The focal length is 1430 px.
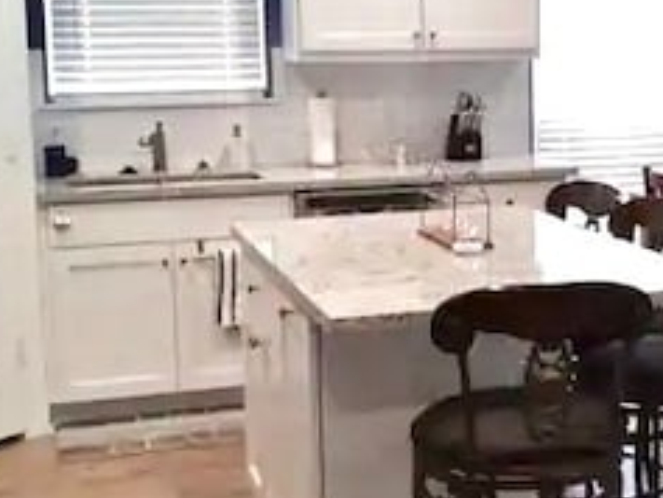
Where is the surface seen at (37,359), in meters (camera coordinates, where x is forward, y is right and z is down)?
(5.29, -1.02, 0.38)

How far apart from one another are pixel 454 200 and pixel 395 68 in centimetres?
123

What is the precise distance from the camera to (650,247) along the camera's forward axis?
4195mm

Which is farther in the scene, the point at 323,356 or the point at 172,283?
the point at 172,283

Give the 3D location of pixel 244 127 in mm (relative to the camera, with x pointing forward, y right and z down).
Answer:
(5902, -345, -494)

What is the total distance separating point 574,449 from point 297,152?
334 centimetres

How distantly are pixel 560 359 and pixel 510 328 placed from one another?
6.2 inches

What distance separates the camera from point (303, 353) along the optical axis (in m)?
3.24

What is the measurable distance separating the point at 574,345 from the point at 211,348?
283cm

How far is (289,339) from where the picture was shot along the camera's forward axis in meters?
3.41

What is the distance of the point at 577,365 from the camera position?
2979mm

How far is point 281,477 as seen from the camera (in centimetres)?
372

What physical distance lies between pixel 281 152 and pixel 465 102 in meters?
0.81

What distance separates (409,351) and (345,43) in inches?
105

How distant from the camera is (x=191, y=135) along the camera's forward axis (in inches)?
231

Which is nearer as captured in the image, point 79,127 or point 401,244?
point 401,244

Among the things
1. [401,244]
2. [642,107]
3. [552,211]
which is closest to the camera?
[401,244]

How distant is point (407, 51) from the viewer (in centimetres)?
564

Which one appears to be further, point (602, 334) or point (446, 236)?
point (446, 236)

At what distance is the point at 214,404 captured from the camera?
5.54m

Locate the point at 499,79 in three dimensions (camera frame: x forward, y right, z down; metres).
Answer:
(6.09, 0.71, -0.72)

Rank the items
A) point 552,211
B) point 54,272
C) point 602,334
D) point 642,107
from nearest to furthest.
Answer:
1. point 602,334
2. point 552,211
3. point 54,272
4. point 642,107

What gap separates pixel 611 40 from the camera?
20.3 feet
